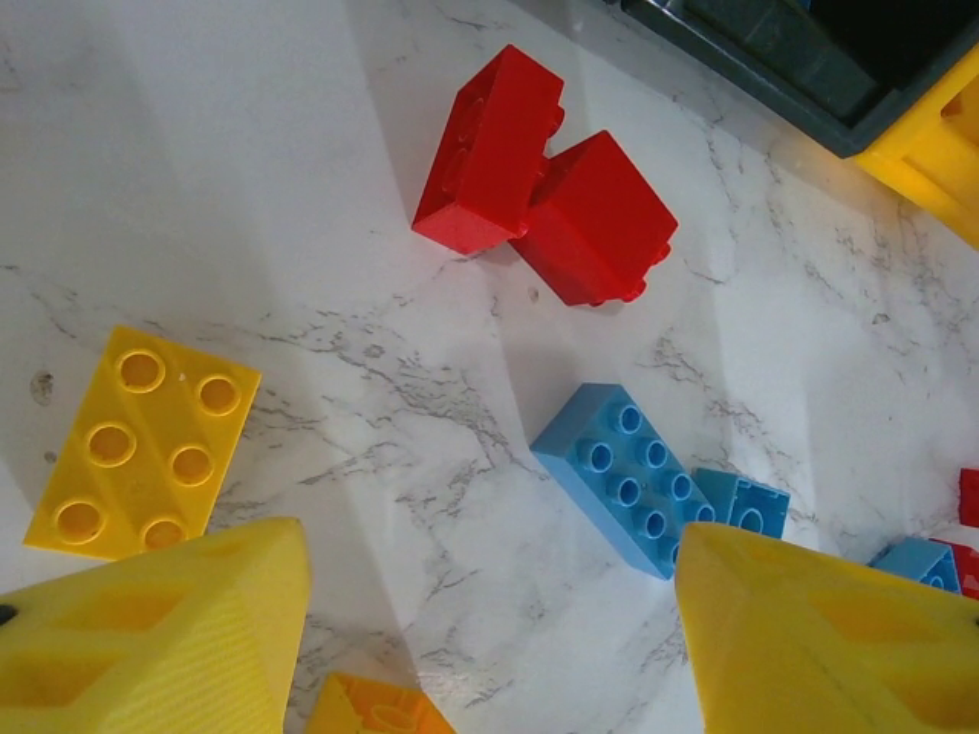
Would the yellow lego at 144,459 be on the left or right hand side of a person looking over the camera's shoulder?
left

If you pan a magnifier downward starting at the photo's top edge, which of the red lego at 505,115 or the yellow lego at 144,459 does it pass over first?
the red lego

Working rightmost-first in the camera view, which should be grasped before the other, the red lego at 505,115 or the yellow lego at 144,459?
the red lego

